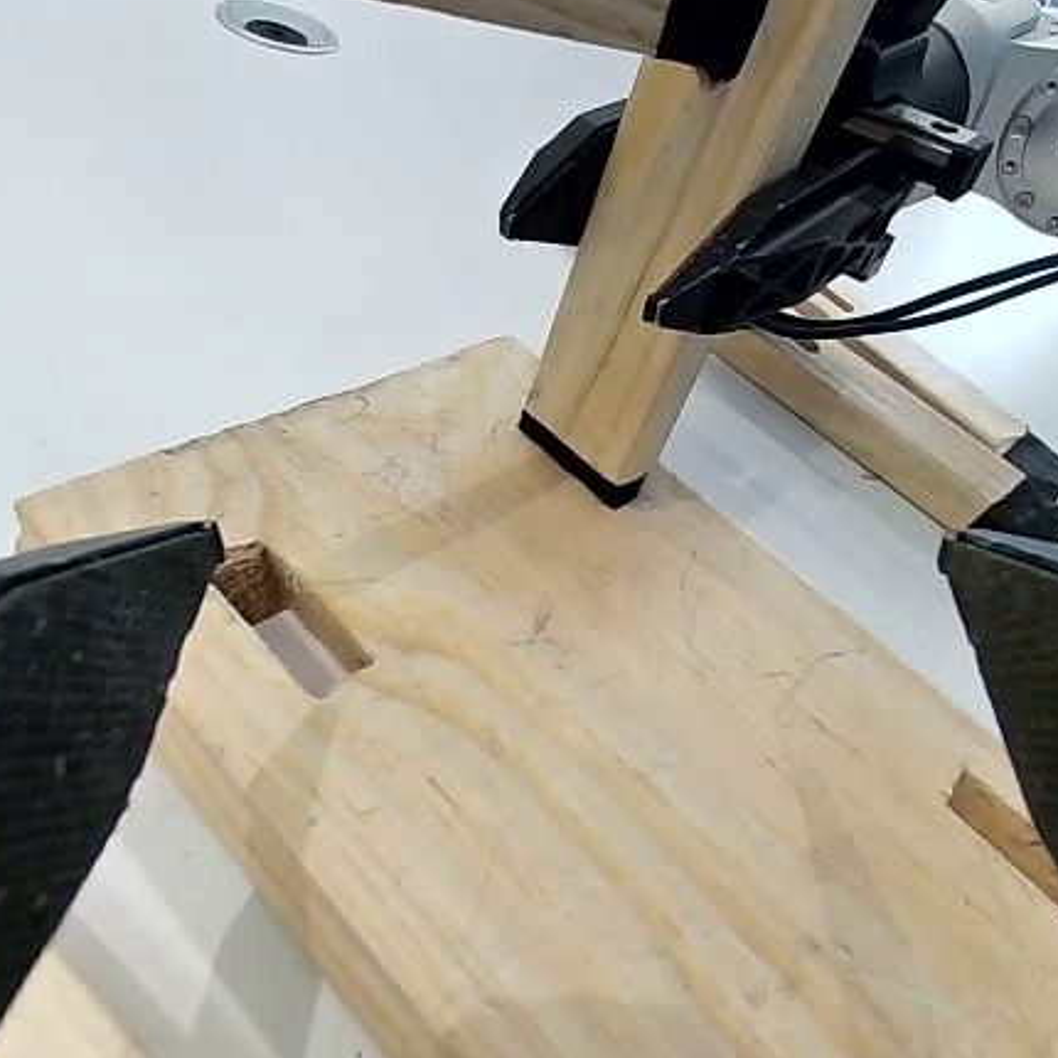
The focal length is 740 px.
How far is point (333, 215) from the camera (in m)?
0.288
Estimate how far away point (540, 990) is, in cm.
11.7
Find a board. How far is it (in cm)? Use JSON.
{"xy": [549, 717], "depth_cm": 14.9}
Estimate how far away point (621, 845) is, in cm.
13.7
